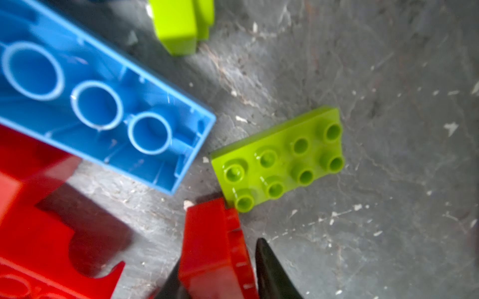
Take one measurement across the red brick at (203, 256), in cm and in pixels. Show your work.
True size ≈ 2.7 cm
Edge pixels: (179, 262), (246, 246)
Apparent size = √((246 − 179)² + (262 − 246)²) = 69 px
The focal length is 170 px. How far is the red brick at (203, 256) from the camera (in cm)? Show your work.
Depth = focal length × true size / apparent size = 170 × 2.7 / 69 = 6.7 cm
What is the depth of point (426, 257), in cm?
15.2
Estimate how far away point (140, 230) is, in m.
0.092
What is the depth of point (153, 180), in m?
0.061
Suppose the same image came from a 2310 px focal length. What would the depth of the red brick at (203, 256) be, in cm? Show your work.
Depth = focal length × true size / apparent size = 2310 × 2.7 / 69 = 90.4 cm
